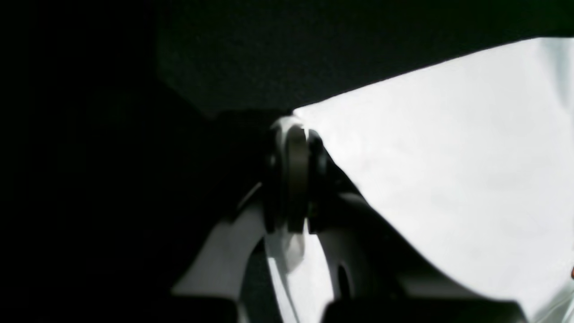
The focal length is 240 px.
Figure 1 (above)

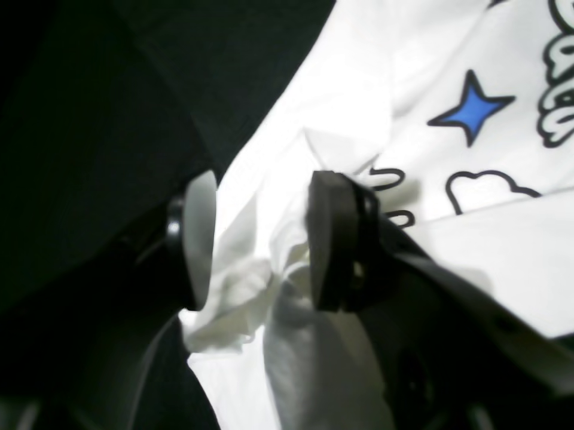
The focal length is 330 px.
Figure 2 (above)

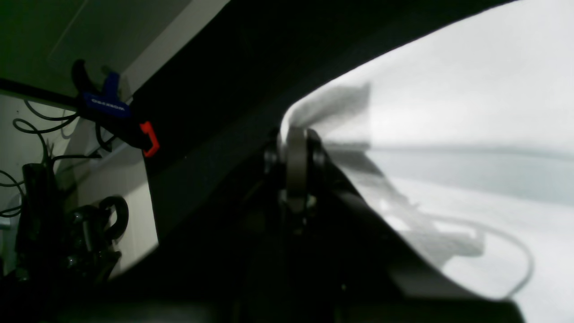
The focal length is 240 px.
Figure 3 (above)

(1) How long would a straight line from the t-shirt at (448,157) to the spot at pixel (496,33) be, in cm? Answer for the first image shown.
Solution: about 8.0 cm
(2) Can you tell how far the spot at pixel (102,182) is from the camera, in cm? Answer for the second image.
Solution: about 29.4 cm
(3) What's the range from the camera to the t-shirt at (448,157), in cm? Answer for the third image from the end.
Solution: about 15.3 cm
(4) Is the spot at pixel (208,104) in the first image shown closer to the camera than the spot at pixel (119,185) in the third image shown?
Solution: yes
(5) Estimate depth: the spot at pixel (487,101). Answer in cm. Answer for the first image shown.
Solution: about 15.3 cm
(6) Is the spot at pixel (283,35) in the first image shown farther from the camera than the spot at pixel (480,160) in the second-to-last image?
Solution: no
